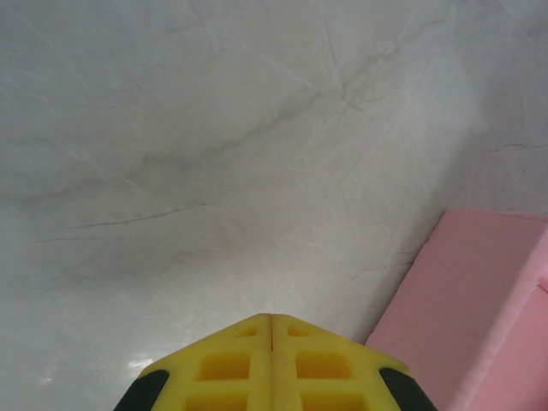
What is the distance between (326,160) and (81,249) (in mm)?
86

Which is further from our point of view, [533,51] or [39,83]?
[533,51]

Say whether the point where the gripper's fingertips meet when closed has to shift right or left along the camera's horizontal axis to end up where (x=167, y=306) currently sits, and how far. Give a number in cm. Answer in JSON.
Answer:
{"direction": "left", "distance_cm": 3.5}

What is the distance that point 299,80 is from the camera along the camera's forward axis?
114mm

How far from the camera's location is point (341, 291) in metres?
0.130

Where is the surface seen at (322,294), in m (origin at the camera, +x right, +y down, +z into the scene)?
(0.020, 0.033, 0.128)

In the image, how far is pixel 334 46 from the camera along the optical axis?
0.115 metres

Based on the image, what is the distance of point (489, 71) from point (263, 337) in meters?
0.134

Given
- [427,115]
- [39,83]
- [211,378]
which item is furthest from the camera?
[427,115]

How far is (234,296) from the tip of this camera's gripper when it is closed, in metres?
0.030

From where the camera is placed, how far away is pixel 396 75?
0.122 metres

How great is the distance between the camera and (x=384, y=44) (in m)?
0.119

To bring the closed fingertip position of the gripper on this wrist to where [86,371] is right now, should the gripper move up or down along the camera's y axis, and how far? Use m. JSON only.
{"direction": "down", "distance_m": 0.020}

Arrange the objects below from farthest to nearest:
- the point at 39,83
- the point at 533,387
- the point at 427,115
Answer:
the point at 533,387, the point at 427,115, the point at 39,83

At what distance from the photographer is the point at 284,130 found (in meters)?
0.115

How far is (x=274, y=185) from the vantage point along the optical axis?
0.384 ft

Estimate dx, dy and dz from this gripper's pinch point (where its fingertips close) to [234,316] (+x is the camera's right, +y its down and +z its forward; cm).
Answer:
(-1.3, 0.4, 2.8)

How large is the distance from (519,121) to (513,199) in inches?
1.31

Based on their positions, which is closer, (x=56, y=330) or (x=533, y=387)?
(x=56, y=330)

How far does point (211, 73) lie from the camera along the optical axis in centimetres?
10.6

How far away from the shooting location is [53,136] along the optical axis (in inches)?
3.86

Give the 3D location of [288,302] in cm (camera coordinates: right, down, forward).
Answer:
(0.7, 3.6, 12.5)

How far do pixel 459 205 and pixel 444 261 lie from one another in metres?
0.029

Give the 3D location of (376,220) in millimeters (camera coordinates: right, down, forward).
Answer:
(41, 5, 129)

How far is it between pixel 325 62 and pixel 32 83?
90mm

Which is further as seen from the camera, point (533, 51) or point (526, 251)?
point (533, 51)

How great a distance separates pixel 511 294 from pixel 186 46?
0.122m
